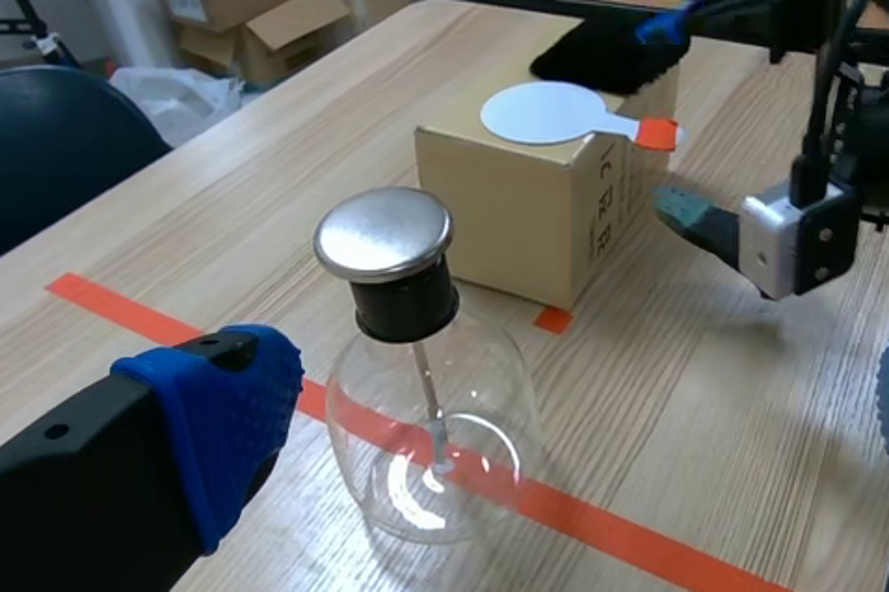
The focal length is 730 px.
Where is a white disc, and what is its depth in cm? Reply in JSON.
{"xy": [540, 112], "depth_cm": 40.7}
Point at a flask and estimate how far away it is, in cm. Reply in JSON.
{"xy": [434, 416], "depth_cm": 29.1}
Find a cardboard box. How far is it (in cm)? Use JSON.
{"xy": [218, 4], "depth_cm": 201.2}
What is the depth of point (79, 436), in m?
0.07
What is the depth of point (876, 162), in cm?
31.6
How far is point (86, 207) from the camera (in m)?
0.55
